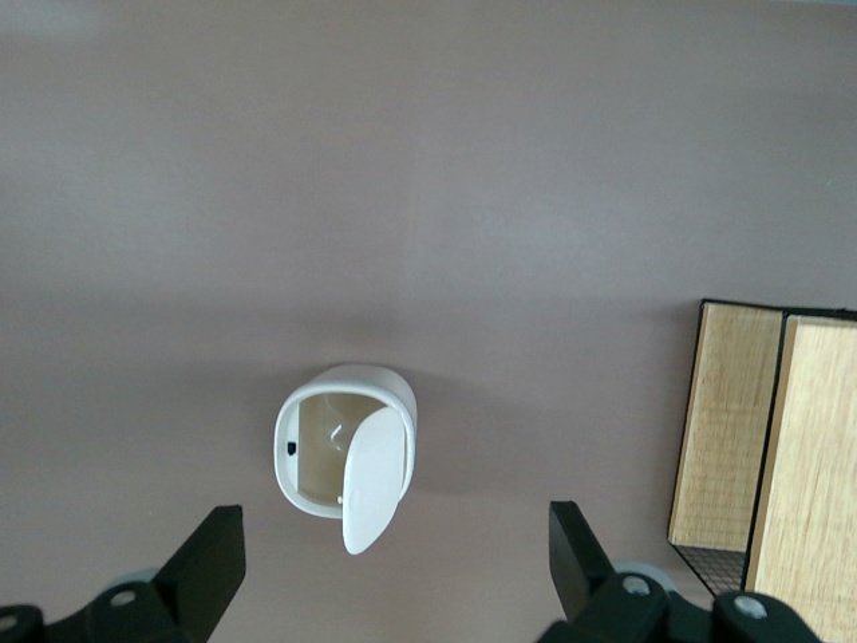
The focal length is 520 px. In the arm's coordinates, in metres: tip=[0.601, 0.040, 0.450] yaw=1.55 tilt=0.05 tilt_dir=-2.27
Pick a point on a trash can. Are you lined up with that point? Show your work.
Trash can: pixel (323, 449)
Where the gripper would land: (442, 329)
Gap right in the image ≈ -0.130 m
Gap up in the image ≈ -0.123 m
Image right, in the arm's axes = (cos(yaw), sin(yaw)) = (cos(1.55), sin(1.55)) = (0.021, 1.000)
Image up, in the arm's axes = (-sin(yaw), cos(yaw)) = (-1.000, 0.021)
Move = gap right × image right + gap up × image up = -0.130 × (0.021, 1.000) + (-0.123) × (-1.000, 0.021) = (0.120, -0.133) m
Goal = tip + move = (0.601, 0.040) + (0.120, -0.133) = (0.721, -0.093) m
Length of the move = √(0.120² + (-0.133)²) = 0.179 m
Lined up (within 0.02 m)? 0.179 ≥ 0.02, so no
